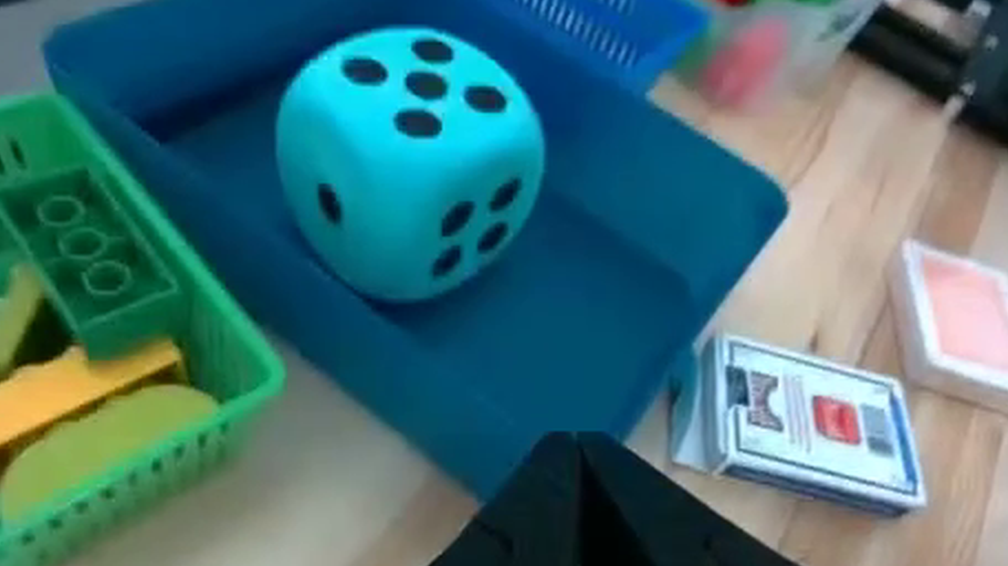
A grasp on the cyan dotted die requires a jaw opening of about 10 centimetres.
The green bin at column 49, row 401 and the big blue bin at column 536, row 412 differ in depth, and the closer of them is the green bin.
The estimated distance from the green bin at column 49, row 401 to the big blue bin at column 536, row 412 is 17 centimetres.
